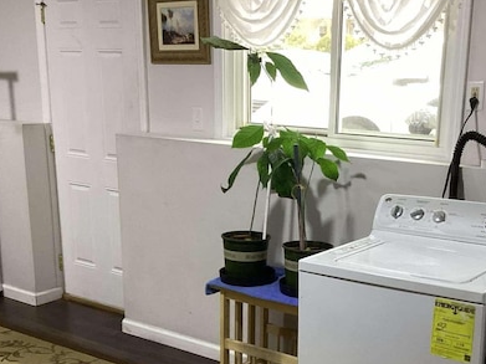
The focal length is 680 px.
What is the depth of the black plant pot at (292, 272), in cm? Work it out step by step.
Endpoints: (321, 241), (284, 294)
Physical size: about 26.0 cm
Size in pixels = sqrt((321 - 284)^2 + (294 - 241)^2) = 65 px
Depth = focal length * physical size / size in pixels = 680 * 26.0 / 65 = 272.0 cm
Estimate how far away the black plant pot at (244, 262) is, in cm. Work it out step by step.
Endpoints: (219, 272), (274, 272)
Physical size: about 23.1 cm
Size in pixels = 274 - 219 = 55 px
Depth = focal length * physical size / size in pixels = 680 * 23.1 / 55 = 285.6 cm
